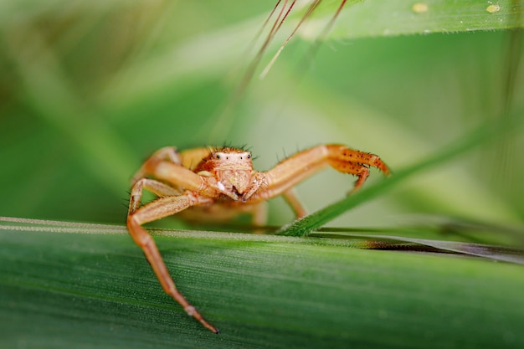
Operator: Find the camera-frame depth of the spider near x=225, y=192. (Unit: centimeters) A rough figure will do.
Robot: Approximately 4 cm.
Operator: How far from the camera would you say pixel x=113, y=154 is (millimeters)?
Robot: Approximately 44 mm.
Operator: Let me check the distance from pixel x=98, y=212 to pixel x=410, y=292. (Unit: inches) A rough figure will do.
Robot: Approximately 1 in.
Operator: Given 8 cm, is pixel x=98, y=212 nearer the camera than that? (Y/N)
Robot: Y.
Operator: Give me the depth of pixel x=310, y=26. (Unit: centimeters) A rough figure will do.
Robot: Approximately 3 cm.
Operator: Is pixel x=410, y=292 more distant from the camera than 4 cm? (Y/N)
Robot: N.
